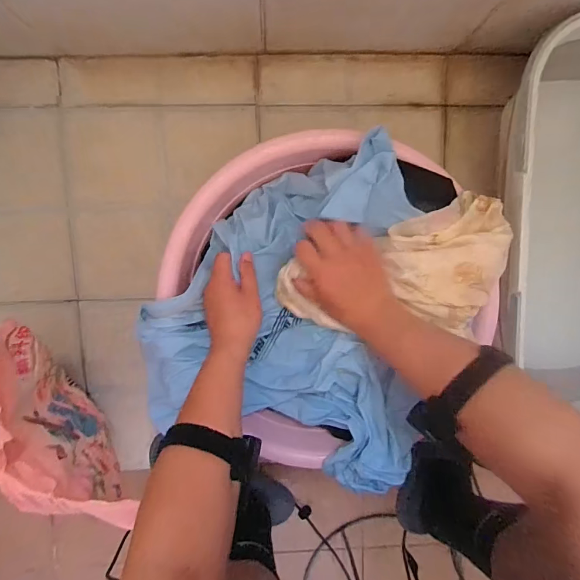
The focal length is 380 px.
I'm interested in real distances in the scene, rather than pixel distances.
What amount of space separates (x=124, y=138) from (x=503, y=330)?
0.636 metres

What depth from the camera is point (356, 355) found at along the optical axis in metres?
0.455

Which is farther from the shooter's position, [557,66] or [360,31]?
[557,66]

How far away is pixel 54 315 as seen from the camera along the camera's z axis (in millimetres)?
601

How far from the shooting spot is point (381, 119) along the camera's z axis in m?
0.610

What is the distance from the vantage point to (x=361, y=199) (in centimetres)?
42.5

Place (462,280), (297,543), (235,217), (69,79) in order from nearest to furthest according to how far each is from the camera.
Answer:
(462,280) < (235,217) < (69,79) < (297,543)

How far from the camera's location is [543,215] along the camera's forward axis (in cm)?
69.0

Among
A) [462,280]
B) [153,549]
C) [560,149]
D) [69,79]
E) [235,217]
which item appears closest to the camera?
[153,549]

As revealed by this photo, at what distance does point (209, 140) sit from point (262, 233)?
23.0 cm

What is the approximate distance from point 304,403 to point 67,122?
0.542 metres

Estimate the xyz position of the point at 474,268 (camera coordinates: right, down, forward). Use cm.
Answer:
(20.7, -2.4, 43.1)

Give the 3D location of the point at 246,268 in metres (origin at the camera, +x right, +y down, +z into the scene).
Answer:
(-0.051, -0.026, 0.452)

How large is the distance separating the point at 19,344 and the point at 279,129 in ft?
1.502

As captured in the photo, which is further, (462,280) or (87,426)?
(87,426)

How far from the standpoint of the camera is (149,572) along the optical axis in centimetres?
26.4

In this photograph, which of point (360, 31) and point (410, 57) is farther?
point (410, 57)

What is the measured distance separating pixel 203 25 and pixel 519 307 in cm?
58.0

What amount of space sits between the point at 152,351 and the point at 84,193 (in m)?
0.303

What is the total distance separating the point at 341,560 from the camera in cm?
74.3

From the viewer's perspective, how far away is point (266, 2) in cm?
46.2

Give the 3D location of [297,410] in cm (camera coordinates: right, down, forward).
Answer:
(1.0, 16.2, 51.5)

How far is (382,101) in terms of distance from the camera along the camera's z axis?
0.611 meters
